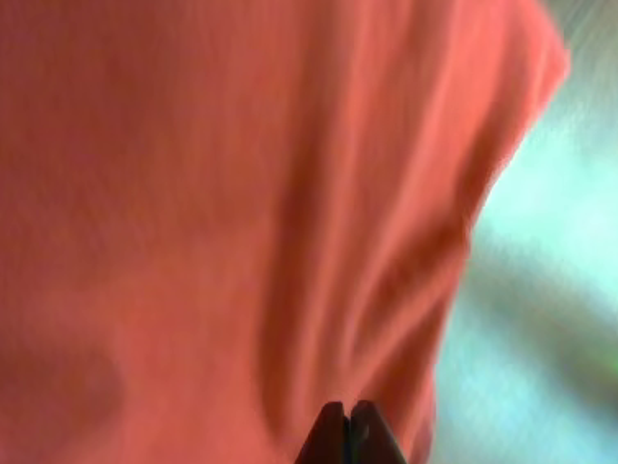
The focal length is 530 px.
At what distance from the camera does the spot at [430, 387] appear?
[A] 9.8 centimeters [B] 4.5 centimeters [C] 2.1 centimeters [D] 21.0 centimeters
D
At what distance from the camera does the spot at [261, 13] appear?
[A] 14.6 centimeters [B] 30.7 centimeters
A
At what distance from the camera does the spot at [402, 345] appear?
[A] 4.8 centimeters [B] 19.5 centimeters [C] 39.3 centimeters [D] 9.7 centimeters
B
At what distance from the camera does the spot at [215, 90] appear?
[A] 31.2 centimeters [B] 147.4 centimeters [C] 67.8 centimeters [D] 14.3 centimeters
D
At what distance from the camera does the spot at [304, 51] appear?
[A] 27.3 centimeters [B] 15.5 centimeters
B
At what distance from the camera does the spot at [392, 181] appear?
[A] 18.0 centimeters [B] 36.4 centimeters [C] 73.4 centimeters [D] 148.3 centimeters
A
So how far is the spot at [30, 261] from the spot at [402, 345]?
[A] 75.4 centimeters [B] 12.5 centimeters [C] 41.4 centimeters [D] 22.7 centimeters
B
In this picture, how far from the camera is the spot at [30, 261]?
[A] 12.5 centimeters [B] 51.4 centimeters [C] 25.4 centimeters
A
